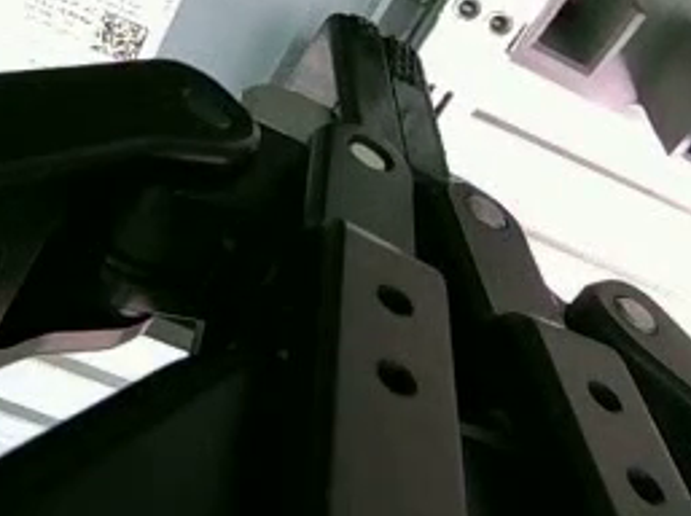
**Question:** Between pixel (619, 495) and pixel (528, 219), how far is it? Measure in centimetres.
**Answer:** 36.3 centimetres

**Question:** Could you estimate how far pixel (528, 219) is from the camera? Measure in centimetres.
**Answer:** 44.3 centimetres

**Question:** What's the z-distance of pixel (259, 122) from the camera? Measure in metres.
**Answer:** 0.128 metres

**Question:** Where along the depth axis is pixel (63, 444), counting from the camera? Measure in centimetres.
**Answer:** 7.6 centimetres

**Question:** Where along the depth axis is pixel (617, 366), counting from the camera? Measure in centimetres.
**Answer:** 10.6 centimetres

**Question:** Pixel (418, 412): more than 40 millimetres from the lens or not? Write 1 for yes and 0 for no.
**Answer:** 1

